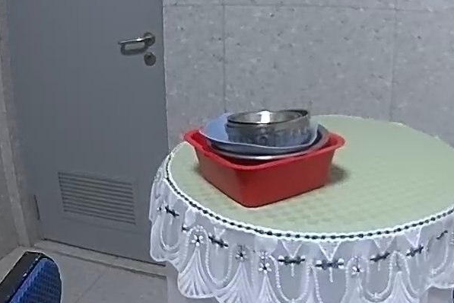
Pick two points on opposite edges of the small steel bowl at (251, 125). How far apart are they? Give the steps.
Actual size ≈ 16.0 cm
Edges: (227, 130), (312, 126)
Size in pixels = √((312 - 227)² + (130 - 126)²) = 85 px
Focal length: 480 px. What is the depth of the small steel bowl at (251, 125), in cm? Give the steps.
Distance = focal length × actual size / size in pixels = 480 × 16.0 / 85 = 90.4 cm
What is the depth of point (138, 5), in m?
1.833
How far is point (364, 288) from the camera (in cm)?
69.6
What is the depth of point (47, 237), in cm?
227.1
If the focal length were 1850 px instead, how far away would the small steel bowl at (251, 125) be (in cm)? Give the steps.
Distance = focal length × actual size / size in pixels = 1850 × 16.0 / 85 = 348.2 cm
